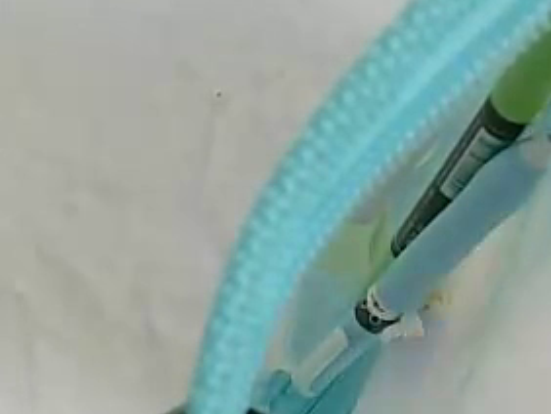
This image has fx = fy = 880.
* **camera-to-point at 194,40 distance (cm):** 30.3
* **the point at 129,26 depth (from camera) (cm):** 30.4
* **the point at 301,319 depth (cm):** 28.5
